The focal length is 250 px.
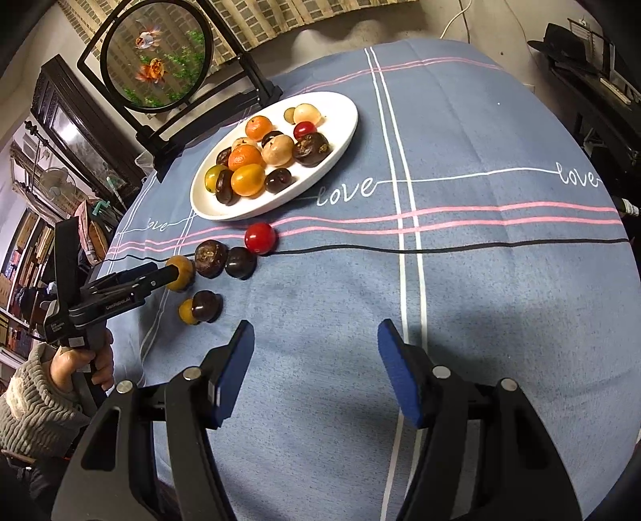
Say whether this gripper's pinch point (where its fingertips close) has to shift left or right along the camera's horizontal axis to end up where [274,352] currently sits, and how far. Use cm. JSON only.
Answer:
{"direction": "left", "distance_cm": 3.6}

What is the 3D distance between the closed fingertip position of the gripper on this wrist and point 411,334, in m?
0.063

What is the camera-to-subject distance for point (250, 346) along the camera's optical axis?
108mm

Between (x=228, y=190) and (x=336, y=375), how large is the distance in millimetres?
238

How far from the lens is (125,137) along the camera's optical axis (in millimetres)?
1147

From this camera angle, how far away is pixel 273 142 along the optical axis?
0.277m

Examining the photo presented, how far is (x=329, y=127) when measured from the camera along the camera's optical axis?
297 mm

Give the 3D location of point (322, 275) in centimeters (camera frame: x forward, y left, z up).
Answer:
(20.0, -0.4, -1.1)

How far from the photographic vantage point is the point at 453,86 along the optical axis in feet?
0.762

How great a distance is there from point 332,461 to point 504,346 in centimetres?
13.4

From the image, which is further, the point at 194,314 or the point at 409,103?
the point at 409,103

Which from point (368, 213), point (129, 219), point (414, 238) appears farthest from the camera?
point (129, 219)

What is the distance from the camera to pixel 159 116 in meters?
1.058

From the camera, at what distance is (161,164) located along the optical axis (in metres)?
0.519

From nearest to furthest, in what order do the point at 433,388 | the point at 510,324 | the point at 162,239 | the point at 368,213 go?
the point at 433,388 < the point at 510,324 < the point at 368,213 < the point at 162,239

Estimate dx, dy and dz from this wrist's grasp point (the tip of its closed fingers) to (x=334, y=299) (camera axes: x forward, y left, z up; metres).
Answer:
(0.057, -0.012, 0.007)

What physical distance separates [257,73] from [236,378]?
524 mm

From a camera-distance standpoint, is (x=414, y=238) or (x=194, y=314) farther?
(x=194, y=314)

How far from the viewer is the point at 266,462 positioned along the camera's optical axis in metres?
0.140

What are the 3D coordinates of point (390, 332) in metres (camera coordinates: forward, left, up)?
(0.103, -0.032, -0.031)

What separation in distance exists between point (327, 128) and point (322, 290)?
9.00 inches

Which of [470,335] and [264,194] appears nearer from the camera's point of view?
[470,335]

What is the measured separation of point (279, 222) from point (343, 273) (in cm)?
10.0

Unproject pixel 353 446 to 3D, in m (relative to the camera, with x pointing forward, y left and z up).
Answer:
(0.126, -0.024, -0.120)

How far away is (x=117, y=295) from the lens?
165mm

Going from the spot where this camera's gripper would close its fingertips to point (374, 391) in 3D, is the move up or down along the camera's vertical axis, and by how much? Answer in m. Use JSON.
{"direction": "down", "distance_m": 0.048}

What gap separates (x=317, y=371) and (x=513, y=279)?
153mm
